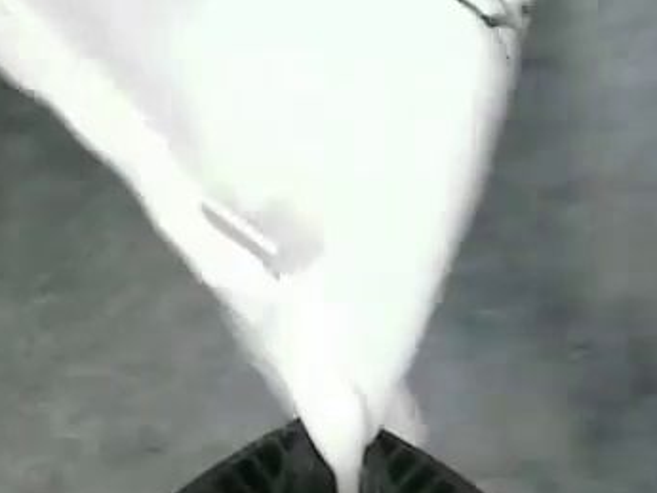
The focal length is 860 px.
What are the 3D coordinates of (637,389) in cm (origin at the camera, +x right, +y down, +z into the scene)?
(10.1, 4.7, 27.2)

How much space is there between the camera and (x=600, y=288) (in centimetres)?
26.8

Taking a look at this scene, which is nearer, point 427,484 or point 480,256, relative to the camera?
point 427,484

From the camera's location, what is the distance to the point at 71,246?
0.248 meters

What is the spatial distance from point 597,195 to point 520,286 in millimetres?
37

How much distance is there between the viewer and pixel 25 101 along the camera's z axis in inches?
9.58

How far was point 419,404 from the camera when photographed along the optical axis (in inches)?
10.40

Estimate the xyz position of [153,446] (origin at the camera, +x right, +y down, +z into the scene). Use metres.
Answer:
(-0.052, 0.059, 0.256)

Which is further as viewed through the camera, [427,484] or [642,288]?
[642,288]

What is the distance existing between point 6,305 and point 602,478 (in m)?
0.191

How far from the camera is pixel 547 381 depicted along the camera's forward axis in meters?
0.268

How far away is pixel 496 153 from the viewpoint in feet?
0.849

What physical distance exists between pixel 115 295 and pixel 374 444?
5.43 inches

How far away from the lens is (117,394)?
9.99 inches

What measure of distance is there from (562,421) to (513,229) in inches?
2.58

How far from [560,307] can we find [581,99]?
0.064m

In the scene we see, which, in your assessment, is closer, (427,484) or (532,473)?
(427,484)

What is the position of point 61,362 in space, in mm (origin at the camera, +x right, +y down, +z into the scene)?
(-76, 33, 251)

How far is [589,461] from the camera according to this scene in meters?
0.273

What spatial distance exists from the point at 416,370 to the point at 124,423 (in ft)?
0.288

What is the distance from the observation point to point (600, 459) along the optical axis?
27.3 centimetres
